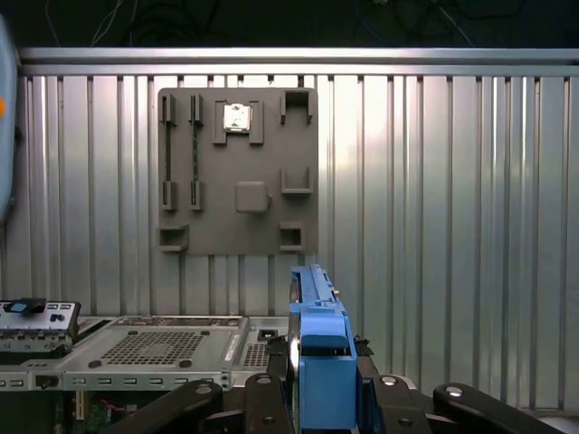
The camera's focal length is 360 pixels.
What's the depth of the spot at pixel (x=161, y=125) in this frame?
A) 22.5 cm
B) 90.9 cm
C) 45.3 cm
D) 182.5 cm
-> C)
At what distance from the camera does the disk at (x=316, y=306) appear?
A) 14.7 cm
B) 8.9 cm
C) 24.3 cm
D) 40.0 cm
-> A)
Range to the spot at pixel (x=363, y=383)?
A) 22.8 cm
B) 89.1 cm
C) 11.5 cm
D) 45.1 cm
-> C)
Could you tell me how far apart the spot at pixel (x=537, y=110) and the disk at (x=316, y=306) really are?
A) 50.3 cm
B) 33.5 cm
-> A)
